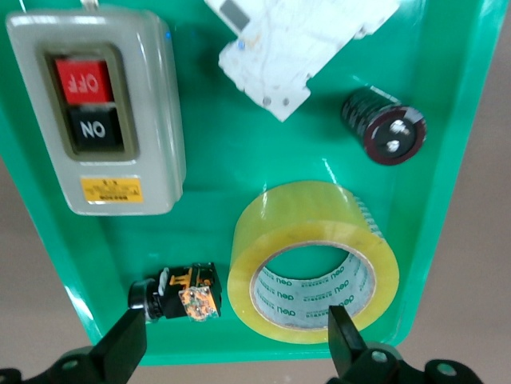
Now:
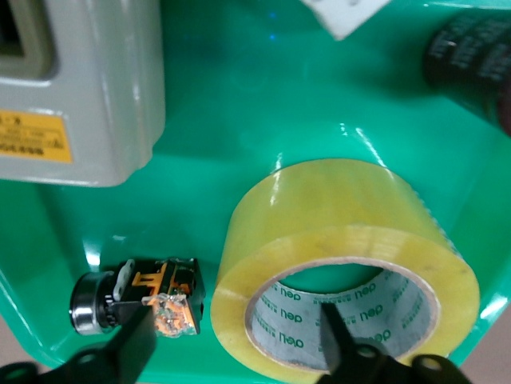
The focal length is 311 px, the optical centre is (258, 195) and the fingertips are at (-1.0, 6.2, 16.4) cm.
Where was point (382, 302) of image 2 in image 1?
[348, 277]
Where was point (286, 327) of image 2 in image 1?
[281, 303]
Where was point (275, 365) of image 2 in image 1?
[275, 327]
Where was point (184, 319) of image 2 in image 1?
[209, 305]
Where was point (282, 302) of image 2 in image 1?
[278, 287]
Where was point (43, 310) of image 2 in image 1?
[105, 310]
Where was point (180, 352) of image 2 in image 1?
[206, 337]
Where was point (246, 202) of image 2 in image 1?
[244, 215]
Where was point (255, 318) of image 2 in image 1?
[258, 295]
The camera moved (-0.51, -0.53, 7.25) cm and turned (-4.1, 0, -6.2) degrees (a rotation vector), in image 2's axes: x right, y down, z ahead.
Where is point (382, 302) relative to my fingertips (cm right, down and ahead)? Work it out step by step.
Same point in image 1: (348, 277)
Lens distortion: small
Corrected for the turn = (348, 277) rotated by (4.1, 0, 6.2) degrees = (338, 263)
Parallax in x = 338 - 382 = -44 px
Pixels from centre = 338 - 258 = 80 px
Depth = (focal length * move right - pixels from centre * move ahead) / parallax = (311 * (-0.51) - 80 * 7.25) / (-44) = (-158.61 - 580) / (-44) = -738.61 / (-44) = 16.8 cm
Right of the camera = (x - centre x) * depth / focal length = (382 - 258) * 16.8 / 311 = 6.7 cm
Down from the camera = (y - centre y) * depth / focal length = (302 - 195) * 16.8 / 311 = 5.8 cm
From the fingertips = (right, down, depth) - fingertips = (6.7, 5.8, 16.8) - (-1.0, 6.2, 16.4) = (7.7, -0.4, 0.4) cm
Between the fingers? no
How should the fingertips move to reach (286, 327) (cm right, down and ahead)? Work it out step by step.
Same point in image 1: (281, 303)
Lens distortion: small
Corrected for the turn = (281, 303) rotated by (4.1, 0, 6.2) degrees = (270, 280)
Parallax in y = 280 - 327 = -47 px
Pixels from centre = 280 - 195 = 85 px
Depth = (focal length * move down - pixels from centre * move ahead) / parallax = (311 * (-0.53) - 85 * 7.25) / (-47) = (-164.83 - 616.25) / (-47) = -781.08 / (-47) = 16.6 cm
Right of the camera = (x - centre x) * depth / focal length = (286 - 258) * 16.6 / 311 = 1.5 cm
Down from the camera = (y - centre y) * depth / focal length = (327 - 195) * 16.6 / 311 = 7.0 cm
From the fingertips = (right, down, depth) - fingertips = (1.5, 7.0, 16.6) - (-1.0, 6.2, 16.4) = (2.5, 0.8, 0.2) cm
Between the fingers? maybe
